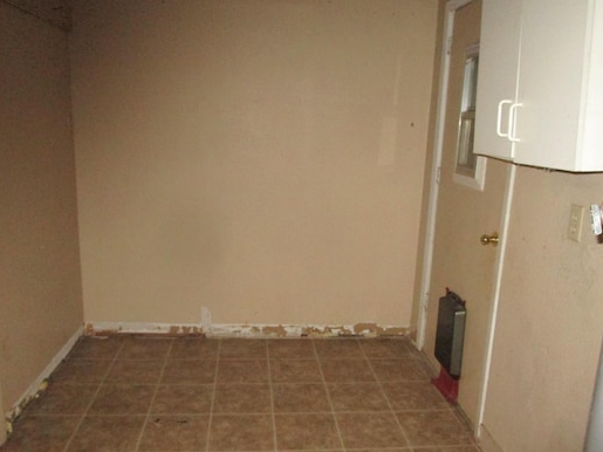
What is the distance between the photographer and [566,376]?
5.48ft

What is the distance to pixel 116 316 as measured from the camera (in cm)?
331

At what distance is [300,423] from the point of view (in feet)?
7.88

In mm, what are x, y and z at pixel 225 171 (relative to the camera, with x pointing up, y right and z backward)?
(345, -485, -3188)

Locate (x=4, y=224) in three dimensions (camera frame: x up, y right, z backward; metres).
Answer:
(0.01, -1.32, -2.21)

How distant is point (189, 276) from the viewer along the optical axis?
10.8 ft

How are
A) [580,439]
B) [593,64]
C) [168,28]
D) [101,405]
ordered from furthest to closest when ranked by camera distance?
[168,28]
[101,405]
[580,439]
[593,64]

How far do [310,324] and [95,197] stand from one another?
1.63 m

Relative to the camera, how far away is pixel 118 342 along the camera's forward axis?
3.23 meters

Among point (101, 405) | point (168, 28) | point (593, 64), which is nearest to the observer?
point (593, 64)

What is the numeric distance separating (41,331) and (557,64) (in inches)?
104

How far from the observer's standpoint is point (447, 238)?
9.29 feet

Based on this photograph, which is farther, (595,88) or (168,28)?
(168,28)

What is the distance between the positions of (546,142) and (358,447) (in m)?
1.53

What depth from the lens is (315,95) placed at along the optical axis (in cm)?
315

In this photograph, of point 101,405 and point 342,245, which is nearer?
point 101,405

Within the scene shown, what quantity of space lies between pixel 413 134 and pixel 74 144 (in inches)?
83.7

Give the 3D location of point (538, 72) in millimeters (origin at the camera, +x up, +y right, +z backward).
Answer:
(463, 713, -1529)

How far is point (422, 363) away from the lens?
10.1ft

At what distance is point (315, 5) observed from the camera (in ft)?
10.0

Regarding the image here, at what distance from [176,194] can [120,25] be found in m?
1.04

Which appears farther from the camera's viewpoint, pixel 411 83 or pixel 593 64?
pixel 411 83

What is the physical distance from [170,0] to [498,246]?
90.7 inches
